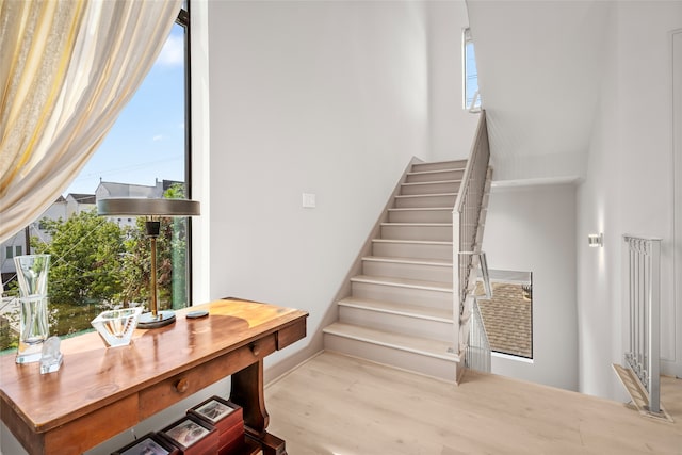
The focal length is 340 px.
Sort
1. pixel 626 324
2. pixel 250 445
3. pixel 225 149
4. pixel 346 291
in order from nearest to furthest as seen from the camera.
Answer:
1. pixel 250 445
2. pixel 225 149
3. pixel 626 324
4. pixel 346 291

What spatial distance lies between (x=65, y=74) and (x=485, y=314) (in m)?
6.17

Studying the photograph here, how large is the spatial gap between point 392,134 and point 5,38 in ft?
12.7

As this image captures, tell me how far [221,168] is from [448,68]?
5.26m

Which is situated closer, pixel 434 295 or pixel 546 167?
pixel 434 295

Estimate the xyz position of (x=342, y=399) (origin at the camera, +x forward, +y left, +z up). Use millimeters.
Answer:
(2232, -11, -1132)

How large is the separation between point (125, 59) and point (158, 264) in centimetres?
106

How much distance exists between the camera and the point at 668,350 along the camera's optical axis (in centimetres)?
237

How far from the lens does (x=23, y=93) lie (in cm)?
118

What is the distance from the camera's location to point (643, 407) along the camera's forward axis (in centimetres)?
203

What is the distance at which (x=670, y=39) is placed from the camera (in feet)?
7.87

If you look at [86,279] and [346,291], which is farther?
[346,291]

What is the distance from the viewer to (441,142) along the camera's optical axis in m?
6.02

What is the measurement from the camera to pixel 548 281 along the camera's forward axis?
515 cm

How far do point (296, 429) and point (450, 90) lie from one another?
579cm

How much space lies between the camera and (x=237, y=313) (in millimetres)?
1683

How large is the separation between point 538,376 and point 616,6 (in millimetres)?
4799

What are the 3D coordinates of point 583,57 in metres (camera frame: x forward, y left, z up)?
(3.12, -2.24, 1.57)

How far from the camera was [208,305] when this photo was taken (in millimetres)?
1840

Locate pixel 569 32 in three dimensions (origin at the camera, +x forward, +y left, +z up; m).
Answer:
(3.02, -2.04, 1.74)

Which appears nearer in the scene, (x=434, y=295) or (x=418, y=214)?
(x=434, y=295)

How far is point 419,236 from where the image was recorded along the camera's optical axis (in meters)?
3.84

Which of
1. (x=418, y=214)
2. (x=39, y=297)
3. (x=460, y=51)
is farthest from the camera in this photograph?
(x=460, y=51)
